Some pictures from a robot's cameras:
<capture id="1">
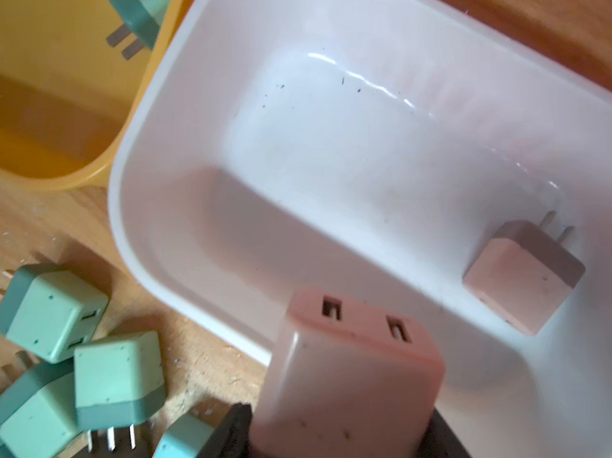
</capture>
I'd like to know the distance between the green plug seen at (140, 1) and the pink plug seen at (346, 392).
around 20.9cm
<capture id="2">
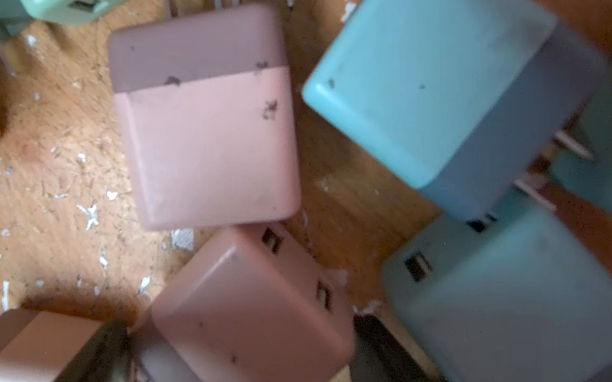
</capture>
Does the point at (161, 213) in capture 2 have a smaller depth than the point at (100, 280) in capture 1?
yes
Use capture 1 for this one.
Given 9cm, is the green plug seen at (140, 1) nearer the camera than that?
no
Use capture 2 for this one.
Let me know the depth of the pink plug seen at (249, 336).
around 8.8cm
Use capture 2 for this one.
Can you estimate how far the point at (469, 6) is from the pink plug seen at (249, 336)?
around 8.0cm
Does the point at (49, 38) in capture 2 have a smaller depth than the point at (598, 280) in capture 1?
yes
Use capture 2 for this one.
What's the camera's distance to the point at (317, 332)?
around 8.8cm
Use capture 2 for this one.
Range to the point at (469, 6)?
around 7.3cm
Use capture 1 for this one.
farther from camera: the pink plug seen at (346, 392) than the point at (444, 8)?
no
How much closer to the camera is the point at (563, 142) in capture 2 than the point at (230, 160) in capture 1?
11.4cm
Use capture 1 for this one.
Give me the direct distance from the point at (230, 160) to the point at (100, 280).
around 11.7cm
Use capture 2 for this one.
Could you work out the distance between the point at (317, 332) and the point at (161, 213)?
around 4.3cm
